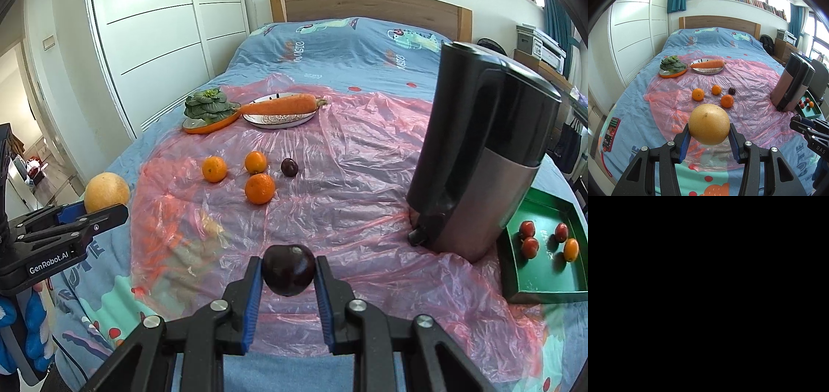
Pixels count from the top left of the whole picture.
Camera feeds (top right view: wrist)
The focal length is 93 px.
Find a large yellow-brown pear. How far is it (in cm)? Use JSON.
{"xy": [709, 124], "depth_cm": 9.1}
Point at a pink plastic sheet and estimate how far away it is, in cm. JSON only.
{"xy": [746, 84], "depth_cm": 38.4}
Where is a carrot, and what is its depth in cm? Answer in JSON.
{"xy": [708, 64], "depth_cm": 46.6}
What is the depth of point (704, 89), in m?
0.369
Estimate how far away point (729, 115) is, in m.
0.287
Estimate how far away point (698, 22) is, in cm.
120.3
